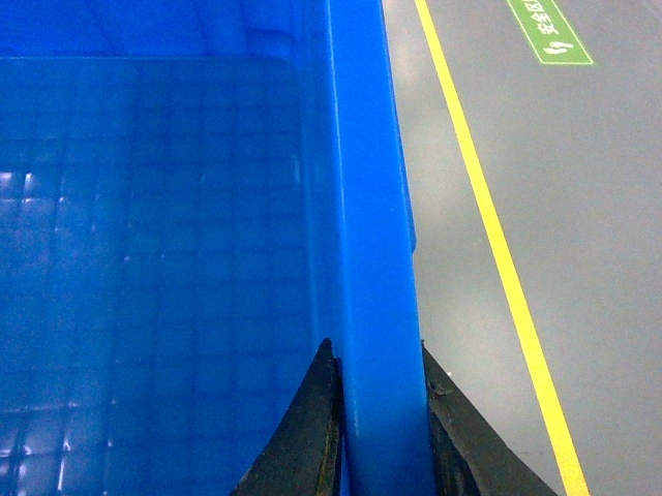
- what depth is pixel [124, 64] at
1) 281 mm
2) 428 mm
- 1)
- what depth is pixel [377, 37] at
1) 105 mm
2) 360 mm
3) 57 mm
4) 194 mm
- 1)
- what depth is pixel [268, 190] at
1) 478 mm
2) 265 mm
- 2)
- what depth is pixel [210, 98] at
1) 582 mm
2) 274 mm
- 2)
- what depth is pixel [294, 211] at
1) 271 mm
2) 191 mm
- 1)
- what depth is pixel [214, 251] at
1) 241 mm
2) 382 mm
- 1)
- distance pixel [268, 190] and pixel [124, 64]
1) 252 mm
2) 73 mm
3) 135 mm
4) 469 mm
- 3)
